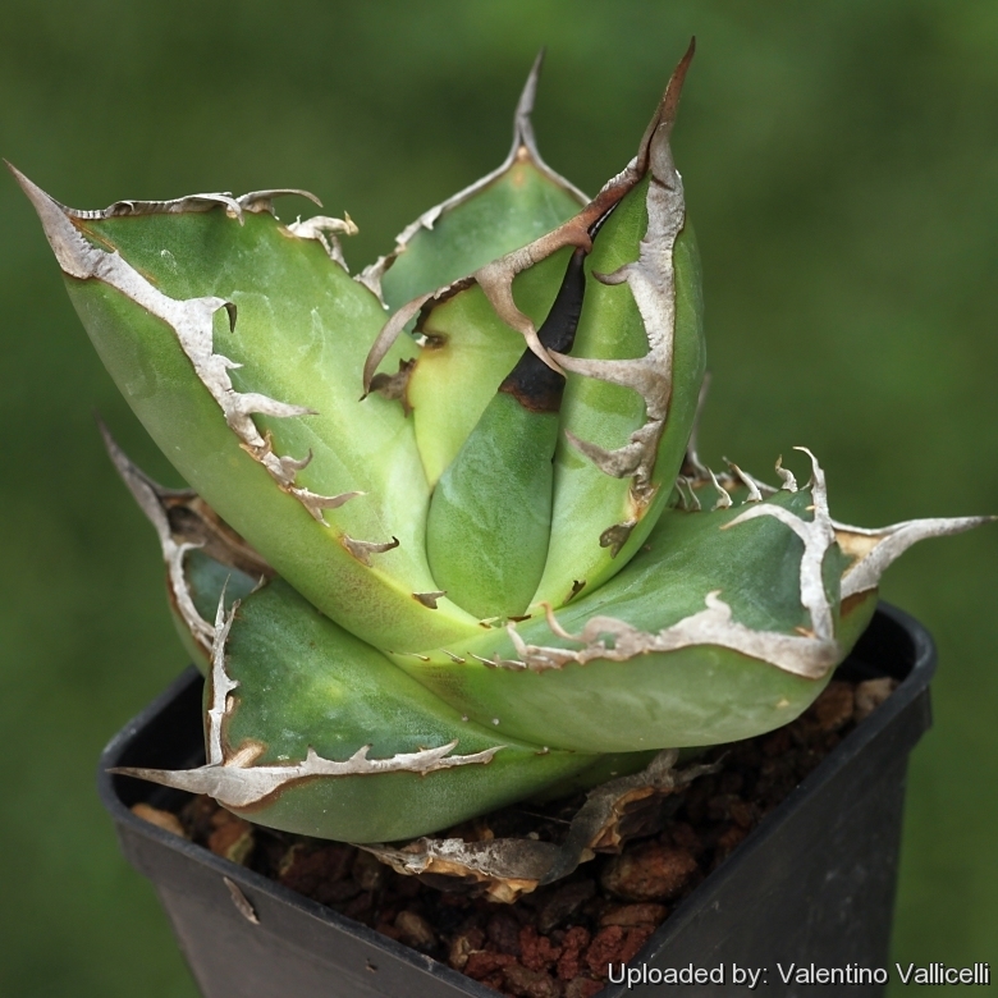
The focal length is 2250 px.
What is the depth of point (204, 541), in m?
0.235
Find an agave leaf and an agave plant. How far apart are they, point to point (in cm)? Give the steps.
Agave leaf: pixel (682, 632), depth ≈ 18.5 cm
Agave plant: pixel (459, 493), depth ≈ 21.1 cm
Offset in the image plane ≈ 2.2 cm
Depth offset = 21.1 − 18.5 = 2.6 cm
Distance = √(offset in the image plane² + depth offset²) = √(2.2² + 2.6²) = 3.4 cm
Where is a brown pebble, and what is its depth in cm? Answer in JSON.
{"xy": [650, 873], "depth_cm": 22.1}
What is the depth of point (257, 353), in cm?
20.8
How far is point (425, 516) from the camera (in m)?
0.216
